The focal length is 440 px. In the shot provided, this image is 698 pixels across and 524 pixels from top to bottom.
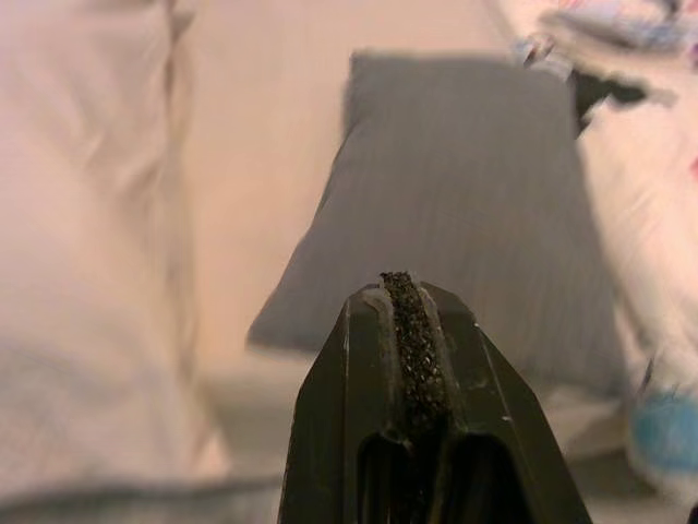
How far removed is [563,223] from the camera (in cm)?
38.1

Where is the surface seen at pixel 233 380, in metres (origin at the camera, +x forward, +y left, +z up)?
(0.398, 0.107, -0.109)

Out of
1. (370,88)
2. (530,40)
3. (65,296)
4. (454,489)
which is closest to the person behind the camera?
(454,489)

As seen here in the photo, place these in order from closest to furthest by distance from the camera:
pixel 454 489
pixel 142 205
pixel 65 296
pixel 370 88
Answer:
pixel 454 489 < pixel 65 296 < pixel 142 205 < pixel 370 88

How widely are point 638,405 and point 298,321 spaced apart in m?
0.345

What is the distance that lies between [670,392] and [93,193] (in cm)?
54.2

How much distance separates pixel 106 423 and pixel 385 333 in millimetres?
334

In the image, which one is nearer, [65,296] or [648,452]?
[65,296]

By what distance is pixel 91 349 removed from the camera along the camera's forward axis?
0.318 meters

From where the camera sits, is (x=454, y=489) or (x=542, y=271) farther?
(x=542, y=271)

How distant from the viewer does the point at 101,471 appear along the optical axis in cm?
33.8

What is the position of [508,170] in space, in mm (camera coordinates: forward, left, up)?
(409, -142, 80)

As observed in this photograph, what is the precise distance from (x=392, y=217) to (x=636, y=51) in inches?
22.52

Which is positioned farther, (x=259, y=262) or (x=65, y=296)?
(x=259, y=262)

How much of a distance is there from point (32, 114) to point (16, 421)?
0.801 ft

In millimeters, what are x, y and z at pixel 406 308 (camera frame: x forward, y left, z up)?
(80, -9, -9)

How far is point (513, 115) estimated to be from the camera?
46.5 cm

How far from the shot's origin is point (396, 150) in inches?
17.31

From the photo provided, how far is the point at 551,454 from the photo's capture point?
0.061 meters

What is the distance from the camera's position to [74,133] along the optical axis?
0.381 meters

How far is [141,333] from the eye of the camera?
332 mm

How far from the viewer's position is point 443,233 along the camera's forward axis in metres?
0.378
